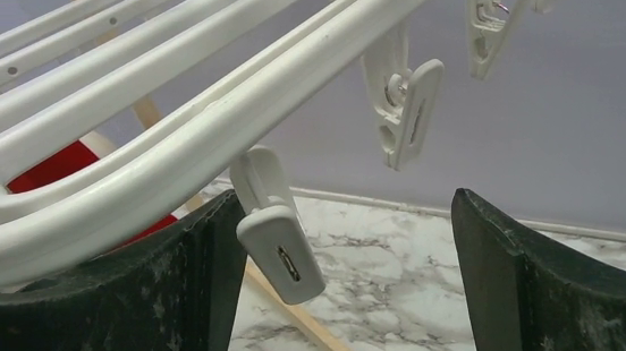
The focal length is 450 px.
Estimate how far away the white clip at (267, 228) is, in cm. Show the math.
Actual size ≈ 1.6 cm
Opposite edges: (238, 239), (299, 216)
Apparent size = sqrt((299 - 238)^2 + (239 - 216)^2) = 65 px
Distance = focal length * actual size / apparent size = 450 * 1.6 / 65 = 11.1 cm
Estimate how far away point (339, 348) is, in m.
0.51
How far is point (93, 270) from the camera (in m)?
0.08
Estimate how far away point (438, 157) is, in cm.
65.7
